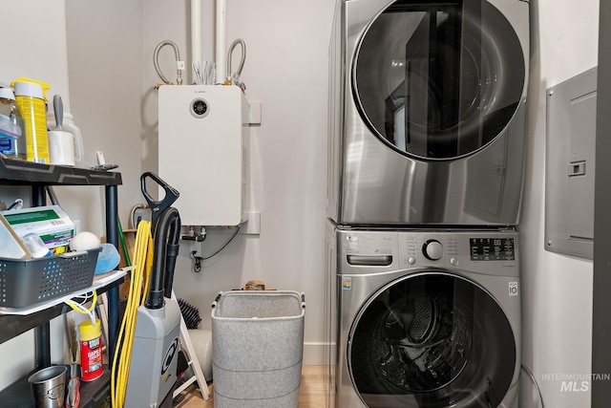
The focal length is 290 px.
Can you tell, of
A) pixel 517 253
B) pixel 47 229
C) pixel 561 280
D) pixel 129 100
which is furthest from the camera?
pixel 129 100

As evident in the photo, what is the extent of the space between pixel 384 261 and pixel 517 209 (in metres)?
0.51

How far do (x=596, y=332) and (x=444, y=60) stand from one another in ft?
2.82

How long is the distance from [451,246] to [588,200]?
1.21 ft

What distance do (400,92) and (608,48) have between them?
1.62ft

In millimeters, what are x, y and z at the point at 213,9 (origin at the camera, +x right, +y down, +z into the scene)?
(-517, -1093, 1655)

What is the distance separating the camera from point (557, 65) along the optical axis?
2.93ft

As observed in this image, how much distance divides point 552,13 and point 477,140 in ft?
1.41

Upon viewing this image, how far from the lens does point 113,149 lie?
1425 mm

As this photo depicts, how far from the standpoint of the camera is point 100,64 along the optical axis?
1.32 metres

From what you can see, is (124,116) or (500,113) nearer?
(500,113)

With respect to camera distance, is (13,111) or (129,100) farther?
(129,100)

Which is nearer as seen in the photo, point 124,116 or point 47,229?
point 47,229

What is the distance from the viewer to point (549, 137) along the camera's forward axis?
0.92 m

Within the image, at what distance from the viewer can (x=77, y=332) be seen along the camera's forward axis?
38.1 inches

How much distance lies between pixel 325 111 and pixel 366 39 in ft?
2.33

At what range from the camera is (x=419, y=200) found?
3.34 ft

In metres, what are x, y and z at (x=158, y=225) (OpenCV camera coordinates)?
(-0.48, 0.07, 0.95)

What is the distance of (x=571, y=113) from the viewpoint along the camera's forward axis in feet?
2.70

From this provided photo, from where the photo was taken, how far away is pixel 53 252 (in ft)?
2.32

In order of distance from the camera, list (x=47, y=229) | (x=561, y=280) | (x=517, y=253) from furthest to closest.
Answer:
(x=517, y=253) > (x=561, y=280) > (x=47, y=229)

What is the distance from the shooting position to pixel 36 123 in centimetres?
71

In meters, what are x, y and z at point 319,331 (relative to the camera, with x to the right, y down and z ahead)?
(0.08, 0.74, 1.72)
